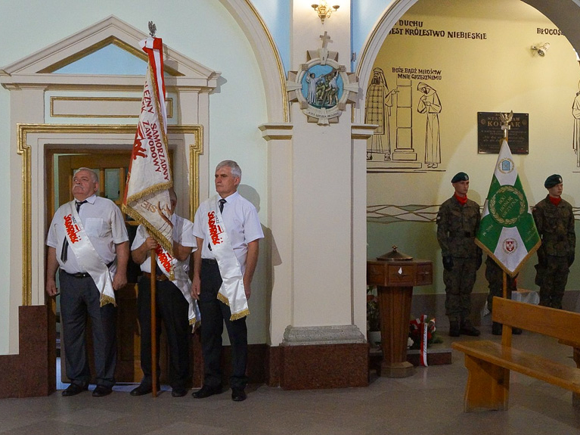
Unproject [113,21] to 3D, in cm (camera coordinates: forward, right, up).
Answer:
(551, -133, 148)

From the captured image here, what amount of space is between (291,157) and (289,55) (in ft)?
2.65

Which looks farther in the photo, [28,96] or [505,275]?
[505,275]

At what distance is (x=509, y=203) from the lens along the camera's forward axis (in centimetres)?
759

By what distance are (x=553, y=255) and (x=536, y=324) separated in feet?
13.7

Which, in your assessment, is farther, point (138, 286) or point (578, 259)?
point (578, 259)

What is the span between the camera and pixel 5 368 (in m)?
5.39

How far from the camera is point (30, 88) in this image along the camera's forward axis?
540 cm

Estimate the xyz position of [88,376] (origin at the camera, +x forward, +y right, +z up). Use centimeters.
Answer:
(548, -152, -120)

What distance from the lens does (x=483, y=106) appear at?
8968 millimetres

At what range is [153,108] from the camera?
5.25 m

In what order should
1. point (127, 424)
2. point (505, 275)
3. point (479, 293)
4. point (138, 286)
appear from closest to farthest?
point (127, 424)
point (138, 286)
point (505, 275)
point (479, 293)

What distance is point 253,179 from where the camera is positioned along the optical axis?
5.78 m

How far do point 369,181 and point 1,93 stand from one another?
4415mm

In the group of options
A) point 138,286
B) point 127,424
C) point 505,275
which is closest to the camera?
point 127,424

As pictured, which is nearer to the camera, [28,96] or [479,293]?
[28,96]

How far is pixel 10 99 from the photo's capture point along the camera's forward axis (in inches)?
213

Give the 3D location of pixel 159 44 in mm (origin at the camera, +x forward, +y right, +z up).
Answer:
(5361, -962, 1274)

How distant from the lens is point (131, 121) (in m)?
5.58

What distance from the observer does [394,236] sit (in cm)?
866

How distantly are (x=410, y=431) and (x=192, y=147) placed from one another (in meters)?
2.65

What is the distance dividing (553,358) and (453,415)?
91.4 inches

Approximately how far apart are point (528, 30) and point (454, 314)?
3716 millimetres
